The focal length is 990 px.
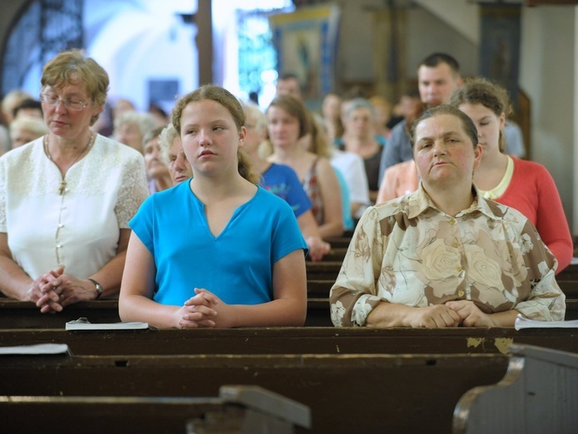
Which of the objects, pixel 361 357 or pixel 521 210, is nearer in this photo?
pixel 361 357

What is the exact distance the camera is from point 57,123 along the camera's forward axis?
154 inches

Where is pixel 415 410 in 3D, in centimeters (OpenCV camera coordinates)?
(34, 52, 268)

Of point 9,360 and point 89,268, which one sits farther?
point 89,268

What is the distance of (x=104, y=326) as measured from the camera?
3016 millimetres

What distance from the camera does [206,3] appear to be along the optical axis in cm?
751

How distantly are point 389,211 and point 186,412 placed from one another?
1384 mm

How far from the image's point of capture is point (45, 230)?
3944 mm

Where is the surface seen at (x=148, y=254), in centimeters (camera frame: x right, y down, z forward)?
(-48, 13, 335)

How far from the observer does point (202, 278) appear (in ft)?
10.7

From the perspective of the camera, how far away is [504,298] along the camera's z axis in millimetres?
3281

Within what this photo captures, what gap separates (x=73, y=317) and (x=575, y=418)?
195cm

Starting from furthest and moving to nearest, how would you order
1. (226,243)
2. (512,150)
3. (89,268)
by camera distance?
1. (512,150)
2. (89,268)
3. (226,243)

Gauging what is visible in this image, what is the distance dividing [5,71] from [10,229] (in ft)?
36.7

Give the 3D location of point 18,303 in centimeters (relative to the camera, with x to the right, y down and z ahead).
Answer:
(-104, 33, 381)

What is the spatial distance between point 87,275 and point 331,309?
3.65 ft

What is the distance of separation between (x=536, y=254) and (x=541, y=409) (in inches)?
33.6

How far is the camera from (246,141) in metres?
4.72

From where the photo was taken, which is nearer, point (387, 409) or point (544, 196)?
point (387, 409)

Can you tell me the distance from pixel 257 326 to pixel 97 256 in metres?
1.03

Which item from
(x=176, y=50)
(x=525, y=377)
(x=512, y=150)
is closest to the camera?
(x=525, y=377)

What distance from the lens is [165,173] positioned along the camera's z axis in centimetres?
488

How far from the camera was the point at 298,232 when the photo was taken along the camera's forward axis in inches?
132
